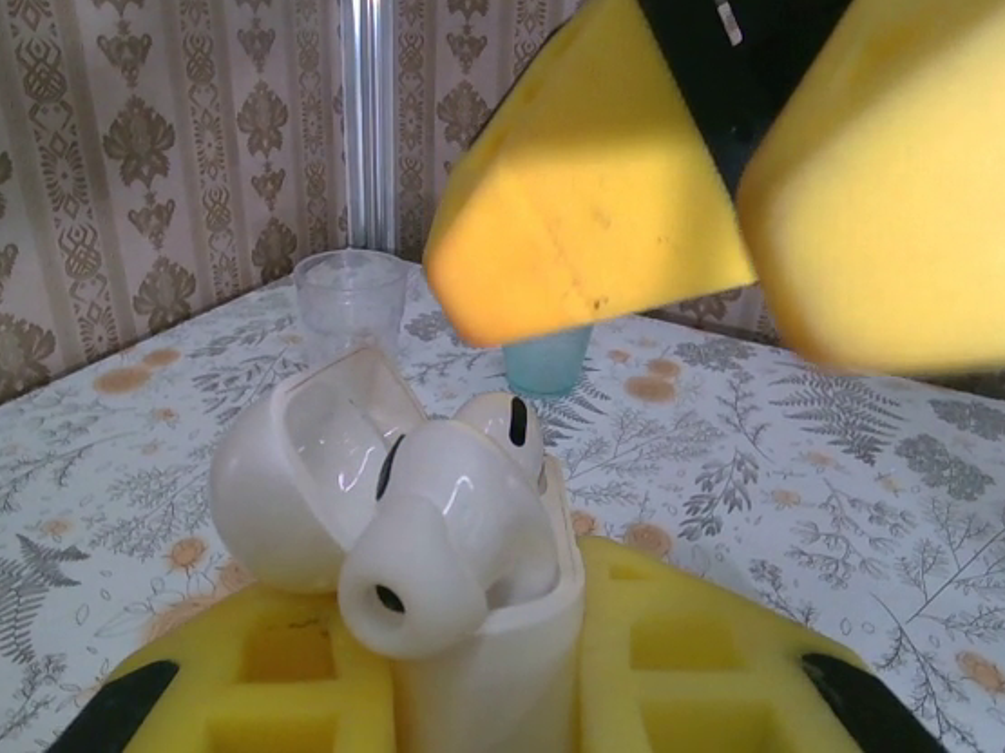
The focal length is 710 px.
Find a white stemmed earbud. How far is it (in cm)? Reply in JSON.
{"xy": [457, 545], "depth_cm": 6.1}
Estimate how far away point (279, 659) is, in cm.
6.6
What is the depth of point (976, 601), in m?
0.37
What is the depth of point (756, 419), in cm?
52.5
